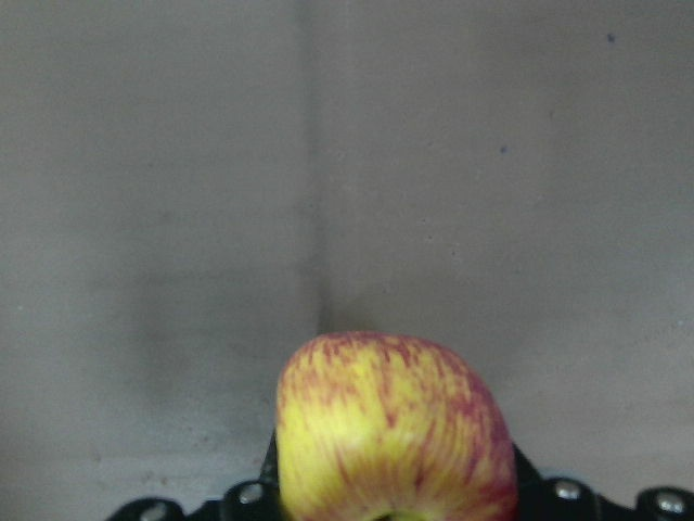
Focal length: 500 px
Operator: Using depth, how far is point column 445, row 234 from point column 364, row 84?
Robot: Somewhere around 5.7 centimeters.
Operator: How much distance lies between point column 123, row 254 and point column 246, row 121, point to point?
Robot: About 6.2 centimeters.
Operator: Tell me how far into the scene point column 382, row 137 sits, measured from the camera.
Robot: I'd say 16.7 centimeters.
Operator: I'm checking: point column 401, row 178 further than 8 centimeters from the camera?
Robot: Yes.
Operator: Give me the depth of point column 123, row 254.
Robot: Somewhere near 17.2 centimeters.
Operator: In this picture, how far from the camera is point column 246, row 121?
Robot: Close to 16.7 centimeters.
